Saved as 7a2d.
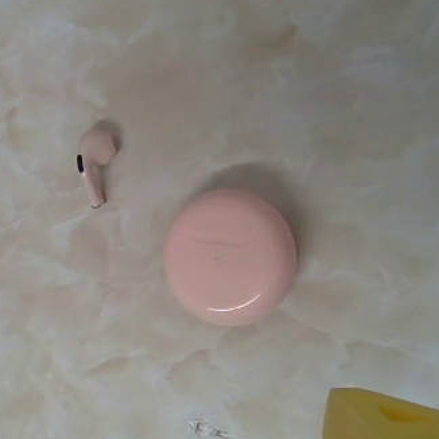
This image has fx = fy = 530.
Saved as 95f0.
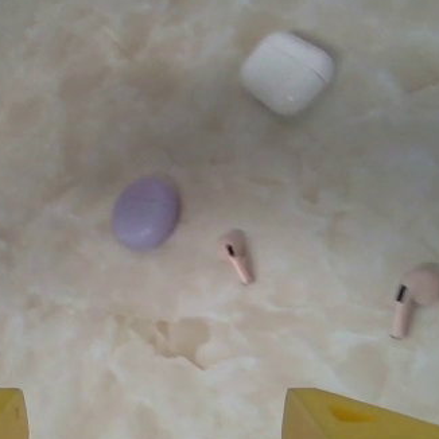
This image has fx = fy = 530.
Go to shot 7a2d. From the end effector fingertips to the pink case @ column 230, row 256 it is 98 mm.
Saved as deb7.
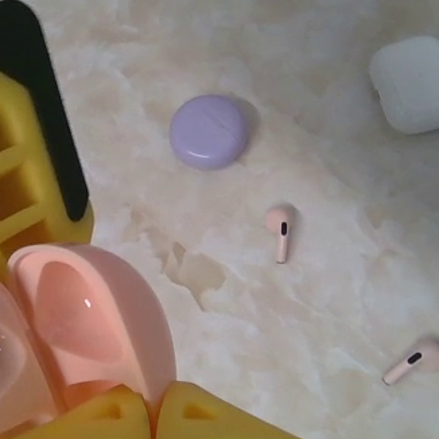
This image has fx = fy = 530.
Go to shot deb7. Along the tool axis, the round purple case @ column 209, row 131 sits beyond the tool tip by 249 mm.
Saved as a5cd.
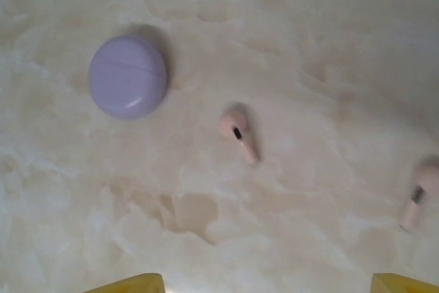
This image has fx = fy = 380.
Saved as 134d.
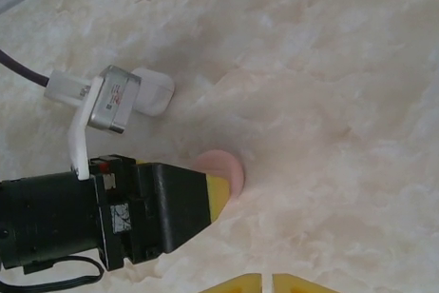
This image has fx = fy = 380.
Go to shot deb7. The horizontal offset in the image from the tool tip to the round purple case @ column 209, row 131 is 36 mm to the right.
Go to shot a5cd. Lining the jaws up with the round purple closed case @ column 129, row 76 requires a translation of 78 mm to the left and 18 mm up.
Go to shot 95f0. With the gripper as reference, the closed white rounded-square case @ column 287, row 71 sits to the right.
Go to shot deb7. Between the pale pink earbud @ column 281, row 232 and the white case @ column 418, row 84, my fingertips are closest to the pale pink earbud.
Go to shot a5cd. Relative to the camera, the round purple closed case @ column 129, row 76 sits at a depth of 213 mm.
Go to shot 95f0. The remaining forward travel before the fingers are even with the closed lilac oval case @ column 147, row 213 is 241 mm.
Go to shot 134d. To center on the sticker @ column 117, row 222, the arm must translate left.
